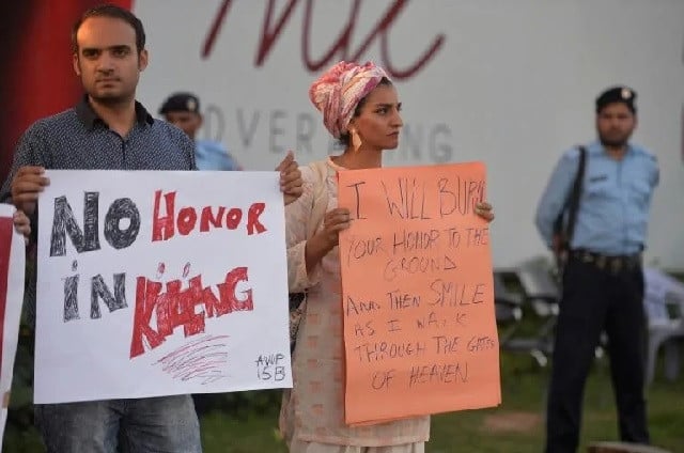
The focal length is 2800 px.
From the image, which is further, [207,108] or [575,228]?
[207,108]

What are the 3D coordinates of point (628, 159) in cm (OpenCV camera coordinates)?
(138, -32, 1349)

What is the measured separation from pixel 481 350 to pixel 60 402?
171 centimetres

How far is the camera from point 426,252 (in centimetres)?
828

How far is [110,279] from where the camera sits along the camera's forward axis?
7384mm

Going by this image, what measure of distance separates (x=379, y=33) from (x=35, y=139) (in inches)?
411

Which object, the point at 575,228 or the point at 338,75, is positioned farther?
the point at 575,228

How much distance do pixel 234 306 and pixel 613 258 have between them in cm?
562

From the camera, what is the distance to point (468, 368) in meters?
8.42

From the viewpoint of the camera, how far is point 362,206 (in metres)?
8.09

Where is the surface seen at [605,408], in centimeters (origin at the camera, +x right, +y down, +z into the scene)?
(158, 109, 1682)

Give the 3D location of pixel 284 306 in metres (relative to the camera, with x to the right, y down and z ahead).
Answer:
(-0.16, 0.22, 7.74)

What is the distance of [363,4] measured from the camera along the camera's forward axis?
57.6 feet

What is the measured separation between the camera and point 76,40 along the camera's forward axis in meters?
7.45

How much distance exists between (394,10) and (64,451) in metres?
10.9

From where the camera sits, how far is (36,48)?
1380 centimetres

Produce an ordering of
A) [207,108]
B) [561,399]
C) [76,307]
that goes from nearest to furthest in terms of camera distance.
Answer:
[76,307] → [561,399] → [207,108]

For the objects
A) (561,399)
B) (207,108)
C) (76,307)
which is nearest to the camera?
(76,307)

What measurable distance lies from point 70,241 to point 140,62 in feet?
1.87

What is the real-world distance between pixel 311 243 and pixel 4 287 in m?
1.05

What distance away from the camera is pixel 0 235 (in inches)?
285

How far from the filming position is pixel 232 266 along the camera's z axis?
7.70m

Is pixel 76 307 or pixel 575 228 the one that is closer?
pixel 76 307
